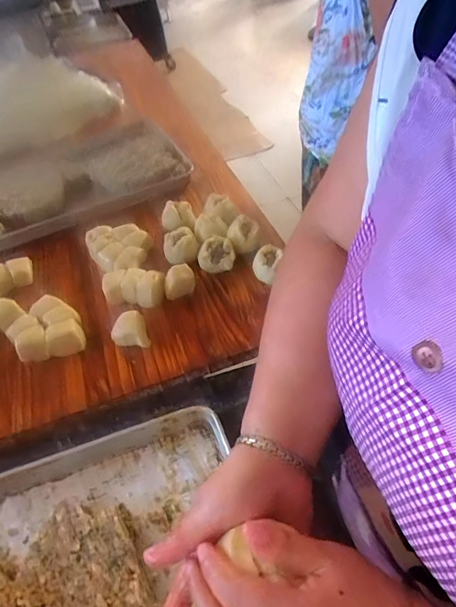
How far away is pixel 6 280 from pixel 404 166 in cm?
89.1

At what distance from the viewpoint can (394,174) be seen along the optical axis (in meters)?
0.248

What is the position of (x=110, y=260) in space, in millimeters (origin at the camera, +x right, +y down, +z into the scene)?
(-250, -92, 887)

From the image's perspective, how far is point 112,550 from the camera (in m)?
0.519

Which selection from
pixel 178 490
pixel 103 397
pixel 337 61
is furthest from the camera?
pixel 337 61

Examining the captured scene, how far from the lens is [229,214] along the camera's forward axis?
931 mm

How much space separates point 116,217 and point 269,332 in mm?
831

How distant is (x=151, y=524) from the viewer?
579mm

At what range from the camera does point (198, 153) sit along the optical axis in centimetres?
145.2

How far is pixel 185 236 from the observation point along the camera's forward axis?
865 mm

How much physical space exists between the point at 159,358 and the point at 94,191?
1.817 feet

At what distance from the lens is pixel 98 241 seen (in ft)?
3.022

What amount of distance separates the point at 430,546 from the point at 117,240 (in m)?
0.813

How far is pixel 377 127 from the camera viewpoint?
0.860 feet

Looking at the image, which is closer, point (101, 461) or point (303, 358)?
point (303, 358)

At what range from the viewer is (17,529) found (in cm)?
60.3

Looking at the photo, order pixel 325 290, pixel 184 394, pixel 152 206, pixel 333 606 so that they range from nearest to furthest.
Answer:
pixel 333 606 → pixel 325 290 → pixel 184 394 → pixel 152 206

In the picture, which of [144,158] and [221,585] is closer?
[221,585]

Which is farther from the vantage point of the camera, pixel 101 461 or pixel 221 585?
pixel 101 461

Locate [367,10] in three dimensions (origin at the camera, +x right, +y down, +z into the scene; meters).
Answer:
(0.265, -0.557, 0.790)

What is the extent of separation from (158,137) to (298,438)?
1.100 metres

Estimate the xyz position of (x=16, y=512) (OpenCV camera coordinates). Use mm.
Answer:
(-313, 310, 617)

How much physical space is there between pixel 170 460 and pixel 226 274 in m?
0.378
